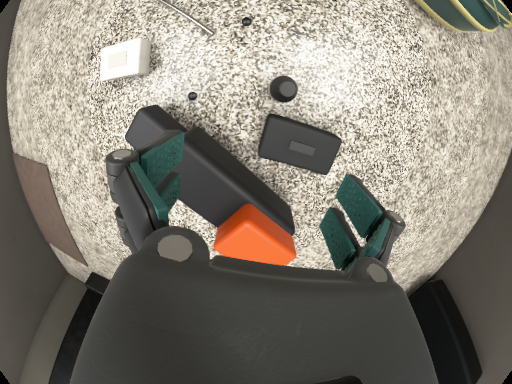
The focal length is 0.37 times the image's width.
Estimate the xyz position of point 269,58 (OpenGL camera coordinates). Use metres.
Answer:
(0.030, 0.294, -0.341)

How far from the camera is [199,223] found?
0.585 m

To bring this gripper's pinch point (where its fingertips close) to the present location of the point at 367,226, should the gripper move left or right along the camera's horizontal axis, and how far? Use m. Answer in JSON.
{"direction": "right", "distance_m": 0.059}

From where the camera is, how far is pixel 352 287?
0.124 feet

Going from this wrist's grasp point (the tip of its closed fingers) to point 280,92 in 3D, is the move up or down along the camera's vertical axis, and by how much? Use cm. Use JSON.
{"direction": "up", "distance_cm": 15.4}

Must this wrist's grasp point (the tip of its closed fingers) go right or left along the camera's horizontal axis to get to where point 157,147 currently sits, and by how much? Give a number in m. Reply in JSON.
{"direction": "left", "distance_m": 0.051}

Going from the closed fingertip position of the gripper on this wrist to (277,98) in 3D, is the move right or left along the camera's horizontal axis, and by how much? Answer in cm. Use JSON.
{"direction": "right", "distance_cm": 3.6}

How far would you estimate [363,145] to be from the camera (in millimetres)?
439

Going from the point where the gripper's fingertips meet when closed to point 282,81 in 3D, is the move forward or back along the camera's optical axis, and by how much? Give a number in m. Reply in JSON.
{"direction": "forward", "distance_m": 0.157}

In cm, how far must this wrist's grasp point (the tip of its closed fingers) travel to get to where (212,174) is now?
23.8

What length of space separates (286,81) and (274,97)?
0.184ft

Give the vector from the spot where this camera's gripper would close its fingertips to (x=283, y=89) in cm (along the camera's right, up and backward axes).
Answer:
(4.1, 15.9, -13.9)

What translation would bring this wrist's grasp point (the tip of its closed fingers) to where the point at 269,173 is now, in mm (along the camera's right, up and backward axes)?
(32, 43, -361)

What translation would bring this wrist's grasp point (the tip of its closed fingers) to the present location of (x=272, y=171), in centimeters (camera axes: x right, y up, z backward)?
(4.0, 4.8, -35.8)

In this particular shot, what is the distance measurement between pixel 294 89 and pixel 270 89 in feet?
0.194

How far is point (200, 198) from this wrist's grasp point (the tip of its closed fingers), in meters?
0.276

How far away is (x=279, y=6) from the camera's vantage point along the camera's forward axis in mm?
270

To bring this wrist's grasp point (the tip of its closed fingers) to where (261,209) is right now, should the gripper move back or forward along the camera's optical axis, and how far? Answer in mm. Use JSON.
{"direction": "forward", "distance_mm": 263}

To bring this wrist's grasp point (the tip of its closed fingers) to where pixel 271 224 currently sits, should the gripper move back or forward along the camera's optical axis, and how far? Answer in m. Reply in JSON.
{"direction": "forward", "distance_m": 0.249}

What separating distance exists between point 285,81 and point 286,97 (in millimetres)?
42
